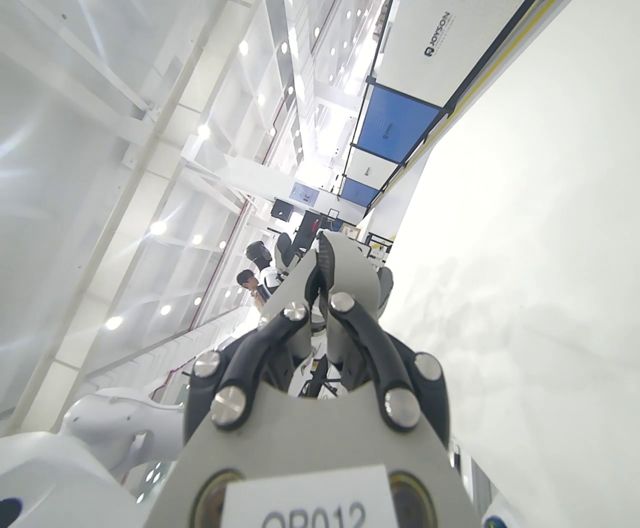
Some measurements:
distance from the surface at x=397, y=65 to the surface at x=462, y=183 is roughly 2.46 m
In the real scene, the surface at x=572, y=161 and the surface at x=203, y=244 are separated by 5.26 m, point to point.
Measured point to point, the surface at x=82, y=78 and the surface at x=430, y=390 are 4.04 m apart.
The surface at x=94, y=229 lies at roughly 3.01 m from the camera.
The range from the camera to the surface at x=462, y=183 is 0.39 m.
In camera coordinates, the surface at x=572, y=161 has a depth of 0.21 m.
